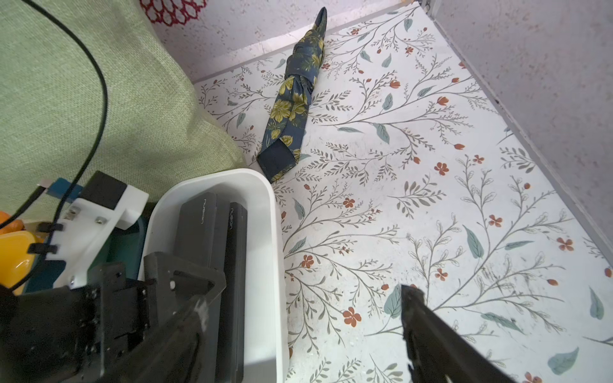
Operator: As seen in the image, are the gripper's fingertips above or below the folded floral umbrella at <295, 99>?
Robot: below
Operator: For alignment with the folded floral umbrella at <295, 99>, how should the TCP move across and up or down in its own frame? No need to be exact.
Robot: left by 17 millimetres, up by 52 millimetres
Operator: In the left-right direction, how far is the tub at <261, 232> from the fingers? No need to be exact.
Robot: left by 60 millimetres
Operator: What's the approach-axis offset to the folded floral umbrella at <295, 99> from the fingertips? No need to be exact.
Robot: 317 millimetres
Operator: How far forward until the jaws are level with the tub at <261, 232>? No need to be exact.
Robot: 177 millimetres
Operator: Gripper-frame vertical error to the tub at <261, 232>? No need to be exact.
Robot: down by 96 millimetres
